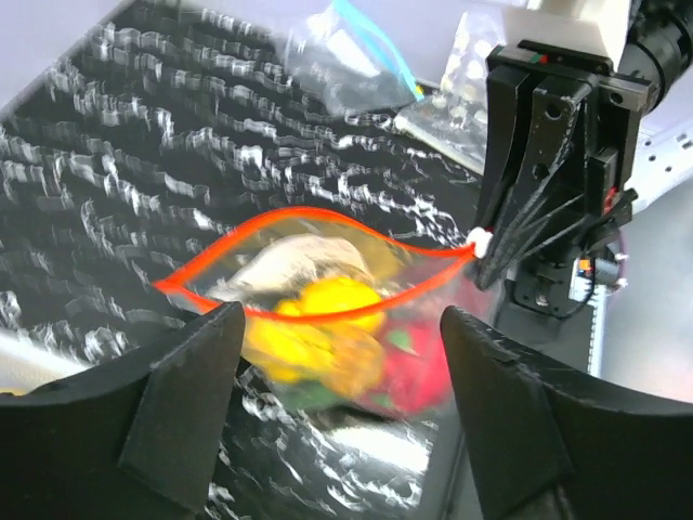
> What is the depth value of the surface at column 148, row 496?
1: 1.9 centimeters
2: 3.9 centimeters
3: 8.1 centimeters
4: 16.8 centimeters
3
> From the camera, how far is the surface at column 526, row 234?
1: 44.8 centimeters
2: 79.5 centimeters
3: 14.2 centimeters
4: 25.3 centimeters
4
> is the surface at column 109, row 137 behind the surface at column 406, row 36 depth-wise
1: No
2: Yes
1
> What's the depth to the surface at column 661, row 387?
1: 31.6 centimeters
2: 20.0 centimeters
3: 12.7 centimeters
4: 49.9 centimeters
4
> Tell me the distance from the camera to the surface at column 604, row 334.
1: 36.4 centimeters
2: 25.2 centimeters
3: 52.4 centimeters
3
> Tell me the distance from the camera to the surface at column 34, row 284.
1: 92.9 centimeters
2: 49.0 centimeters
2
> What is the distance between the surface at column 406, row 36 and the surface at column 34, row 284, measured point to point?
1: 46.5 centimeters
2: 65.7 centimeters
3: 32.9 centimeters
2
